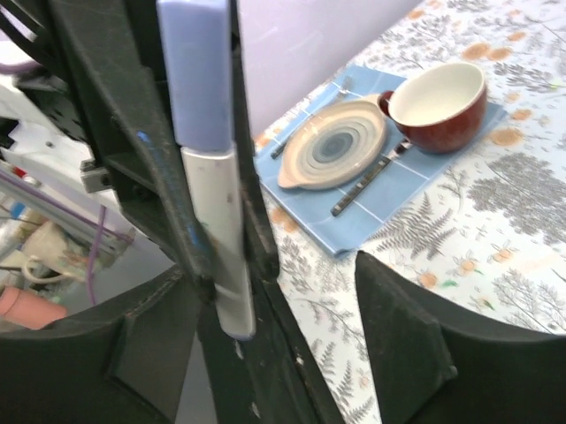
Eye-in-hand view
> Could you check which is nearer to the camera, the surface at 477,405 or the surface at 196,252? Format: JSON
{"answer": "surface at 477,405"}
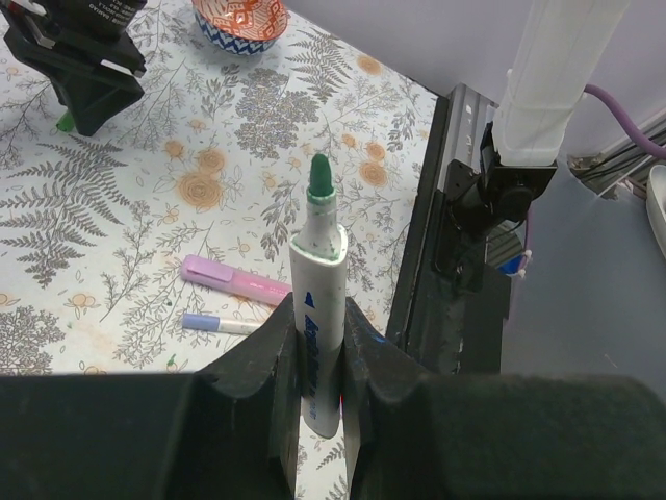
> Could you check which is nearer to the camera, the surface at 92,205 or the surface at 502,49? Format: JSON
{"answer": "surface at 92,205"}
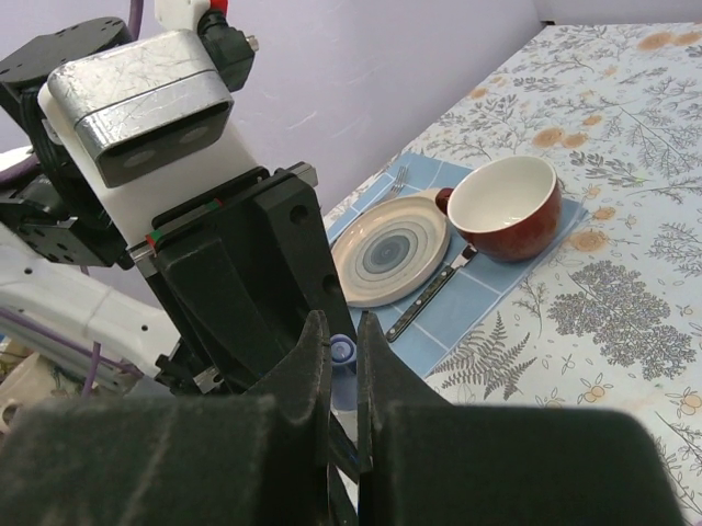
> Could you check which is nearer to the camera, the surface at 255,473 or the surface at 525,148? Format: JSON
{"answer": "surface at 255,473"}
